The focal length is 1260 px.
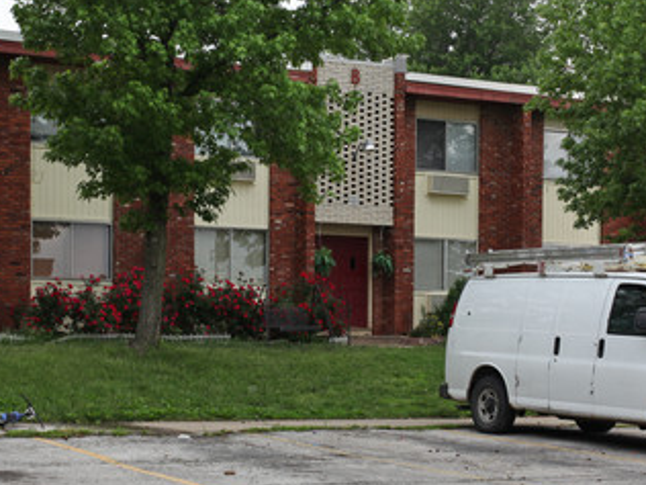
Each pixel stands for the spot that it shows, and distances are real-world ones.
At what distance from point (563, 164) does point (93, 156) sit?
34.7 ft

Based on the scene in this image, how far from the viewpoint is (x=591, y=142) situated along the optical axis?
24331mm

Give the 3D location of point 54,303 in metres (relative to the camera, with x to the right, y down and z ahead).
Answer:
(-5.40, 1.24, 24.97)

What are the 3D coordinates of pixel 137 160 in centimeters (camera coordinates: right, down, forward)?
(-305, -135, 2053)

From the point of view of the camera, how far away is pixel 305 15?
20527 millimetres

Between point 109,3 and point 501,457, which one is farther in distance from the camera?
point 109,3

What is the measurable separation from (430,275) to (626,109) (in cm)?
903

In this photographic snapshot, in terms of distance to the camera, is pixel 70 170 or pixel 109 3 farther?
pixel 70 170

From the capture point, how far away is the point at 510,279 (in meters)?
16.3

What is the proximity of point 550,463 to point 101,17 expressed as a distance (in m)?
9.81

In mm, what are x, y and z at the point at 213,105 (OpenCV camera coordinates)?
(-1750, -2194, 19990)

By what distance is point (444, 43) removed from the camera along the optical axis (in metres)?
56.9

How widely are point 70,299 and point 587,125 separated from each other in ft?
35.2

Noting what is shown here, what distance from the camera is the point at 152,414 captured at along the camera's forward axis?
16.7 metres

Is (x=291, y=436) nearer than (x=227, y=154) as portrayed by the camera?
Yes

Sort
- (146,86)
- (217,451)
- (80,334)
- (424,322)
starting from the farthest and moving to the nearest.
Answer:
(424,322) > (80,334) > (146,86) > (217,451)

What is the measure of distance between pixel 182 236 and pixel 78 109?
754 cm

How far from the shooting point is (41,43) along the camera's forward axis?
67.7 ft

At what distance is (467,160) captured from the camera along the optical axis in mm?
32066

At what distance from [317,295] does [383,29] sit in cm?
867

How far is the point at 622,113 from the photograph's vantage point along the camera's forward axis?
22.9 meters

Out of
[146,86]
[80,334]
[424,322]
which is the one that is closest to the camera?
[146,86]

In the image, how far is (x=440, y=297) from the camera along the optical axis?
31364mm
